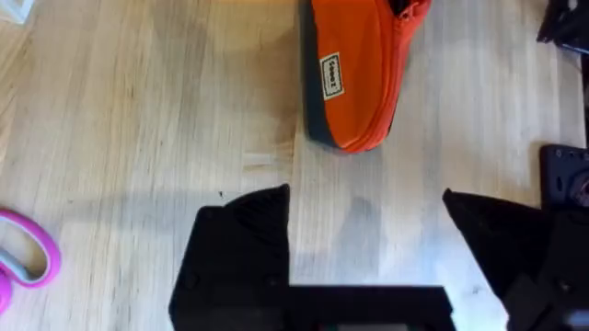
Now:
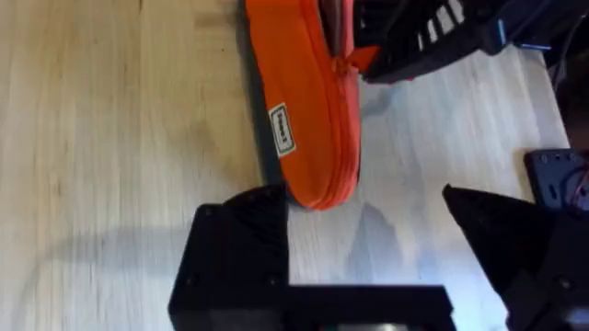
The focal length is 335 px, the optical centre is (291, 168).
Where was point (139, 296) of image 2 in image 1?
[185, 195]
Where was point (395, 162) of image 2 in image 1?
[420, 129]
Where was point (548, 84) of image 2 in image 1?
[580, 87]
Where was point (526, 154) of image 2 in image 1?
[543, 146]
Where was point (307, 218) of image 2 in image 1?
[333, 161]
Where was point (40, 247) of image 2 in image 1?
[111, 139]
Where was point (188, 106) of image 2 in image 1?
[247, 44]
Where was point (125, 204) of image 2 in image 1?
[183, 118]
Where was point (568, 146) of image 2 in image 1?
[584, 147]
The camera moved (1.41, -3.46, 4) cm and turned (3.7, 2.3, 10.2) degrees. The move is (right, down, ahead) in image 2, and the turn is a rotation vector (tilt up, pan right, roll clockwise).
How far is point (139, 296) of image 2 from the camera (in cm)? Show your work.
In image 1: (185, 195)
Lens distortion: small
Corrected for the turn = (185, 195) rotated by (-3.7, -2.3, -10.2) degrees = (178, 237)
Shift in y = 237 − 296 = -59 px
Pixels from centre = 237 − 168 = 69 px
Depth = (focal length × move down − pixels from centre × move ahead) / shift = (335 × (-3.46) − 69 × 4) / (-59) = (-1159.1 − 276) / (-59) = -1435.1 / (-59) = 24.3 cm
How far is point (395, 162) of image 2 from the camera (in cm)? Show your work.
In image 1: (420, 129)
Lens distortion: small
Corrected for the turn = (420, 129) rotated by (-3.7, -2.3, -10.2) degrees = (397, 131)
Shift in y = 131 − 162 = -31 px
Pixels from centre = 131 − 168 = -37 px
Depth = (focal length × move down − pixels from centre × move ahead) / shift = (335 × (-3.46) − (-37) × 4) / (-31) = (-1159.1 − (-148)) / (-31) = -1011.1 / (-31) = 32.6 cm
